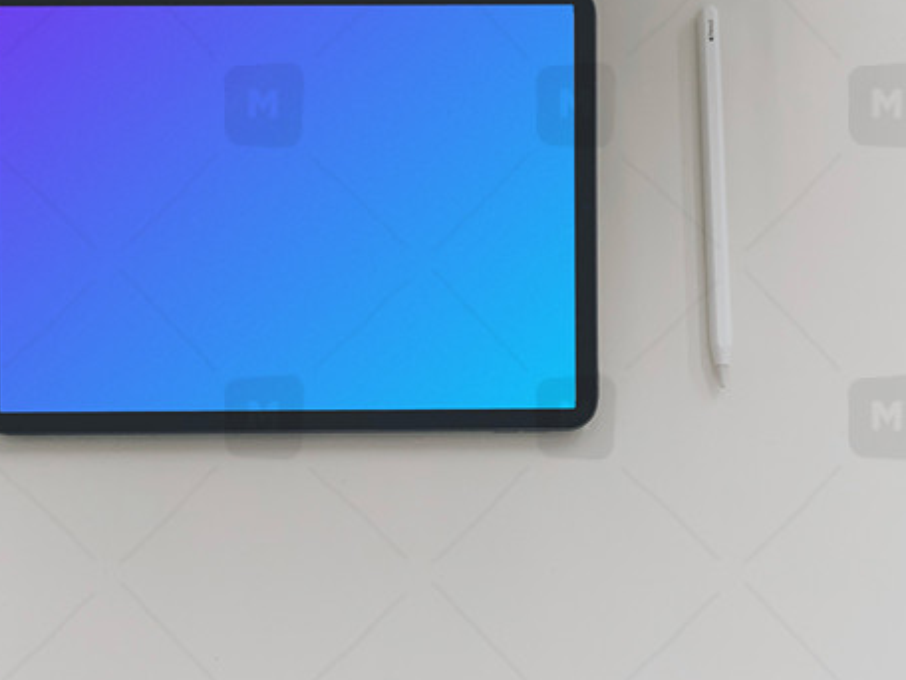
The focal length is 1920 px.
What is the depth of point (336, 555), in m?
0.836
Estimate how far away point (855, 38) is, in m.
0.857
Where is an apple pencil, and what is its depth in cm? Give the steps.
Pixel: (716, 199)
Opposite edges: (708, 12), (720, 388)
Size in the image = √((720 − 708)² + (388 − 12)²) = 376 px
True size ≈ 16.5 cm
Depth = focal length × true size / size in the image = 1920 × 16.5 / 376 = 84.3 cm
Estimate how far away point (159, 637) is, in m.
0.831
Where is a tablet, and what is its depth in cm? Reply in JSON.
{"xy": [285, 207], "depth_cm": 81.2}
